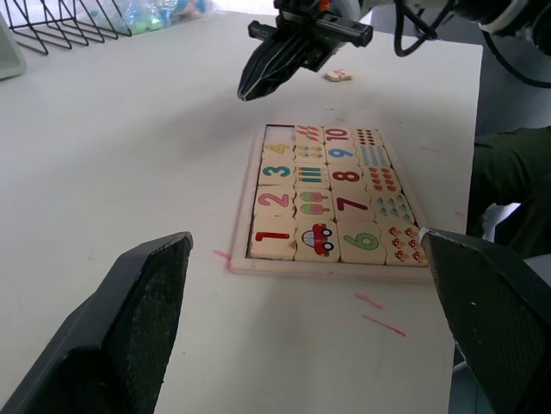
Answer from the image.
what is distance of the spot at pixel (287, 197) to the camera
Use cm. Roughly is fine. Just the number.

25

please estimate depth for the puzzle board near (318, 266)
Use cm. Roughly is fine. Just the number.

20

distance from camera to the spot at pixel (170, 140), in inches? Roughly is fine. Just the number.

12

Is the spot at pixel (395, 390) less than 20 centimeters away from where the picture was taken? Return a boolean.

True

